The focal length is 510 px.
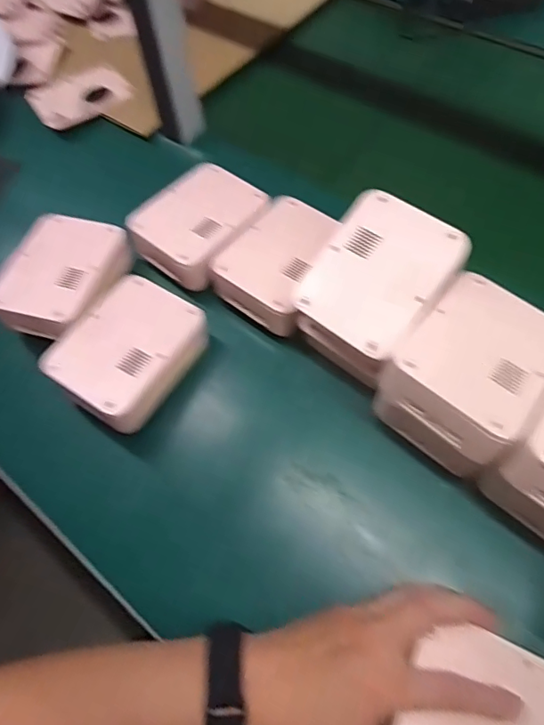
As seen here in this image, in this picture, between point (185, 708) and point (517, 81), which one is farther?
point (517, 81)

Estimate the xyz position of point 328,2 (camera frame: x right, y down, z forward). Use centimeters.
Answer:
(9.2, -58.1, 74.4)

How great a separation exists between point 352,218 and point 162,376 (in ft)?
0.72

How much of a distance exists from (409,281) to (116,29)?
674 mm

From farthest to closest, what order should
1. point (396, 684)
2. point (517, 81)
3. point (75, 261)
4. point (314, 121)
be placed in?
point (517, 81), point (314, 121), point (75, 261), point (396, 684)

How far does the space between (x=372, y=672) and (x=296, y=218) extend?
1.232 feet

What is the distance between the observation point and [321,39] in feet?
2.50

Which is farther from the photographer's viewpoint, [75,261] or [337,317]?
[75,261]

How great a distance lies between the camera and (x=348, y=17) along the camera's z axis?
2.480 feet

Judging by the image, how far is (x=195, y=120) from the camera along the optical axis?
0.60 metres

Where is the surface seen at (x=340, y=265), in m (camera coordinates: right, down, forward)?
(0.058, -0.084, 0.423)

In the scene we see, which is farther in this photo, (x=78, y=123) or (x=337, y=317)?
(x=78, y=123)

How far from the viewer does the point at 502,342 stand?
386mm

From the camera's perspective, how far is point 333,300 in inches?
16.52

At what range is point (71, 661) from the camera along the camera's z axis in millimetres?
374

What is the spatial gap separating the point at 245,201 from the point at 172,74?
177mm

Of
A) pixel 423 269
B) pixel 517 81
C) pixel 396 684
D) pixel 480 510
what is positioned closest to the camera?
pixel 396 684

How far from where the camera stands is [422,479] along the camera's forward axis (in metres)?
0.47

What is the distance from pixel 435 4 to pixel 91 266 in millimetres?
657

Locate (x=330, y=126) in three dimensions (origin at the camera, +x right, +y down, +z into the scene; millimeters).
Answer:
(75, -305, 617)

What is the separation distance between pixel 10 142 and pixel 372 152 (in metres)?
0.48

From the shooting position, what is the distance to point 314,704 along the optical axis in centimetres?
34.3

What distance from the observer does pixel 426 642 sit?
0.36 meters
